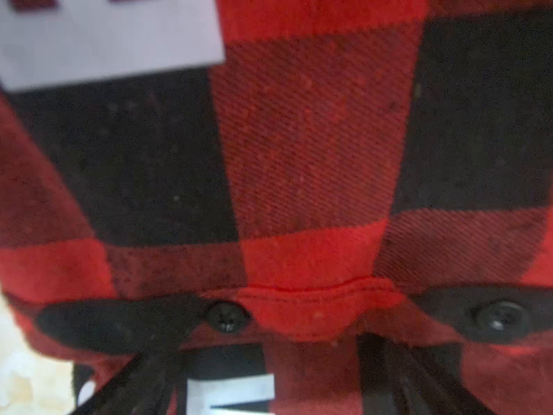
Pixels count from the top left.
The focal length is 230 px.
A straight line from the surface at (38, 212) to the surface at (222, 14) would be 67 mm long.
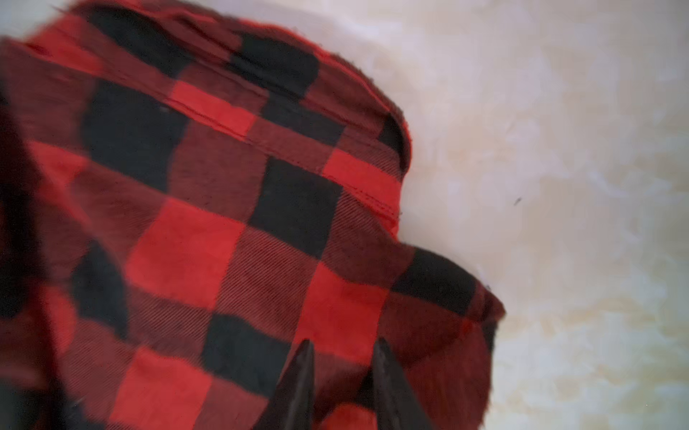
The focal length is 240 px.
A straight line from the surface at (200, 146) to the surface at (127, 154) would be 36 mm long.
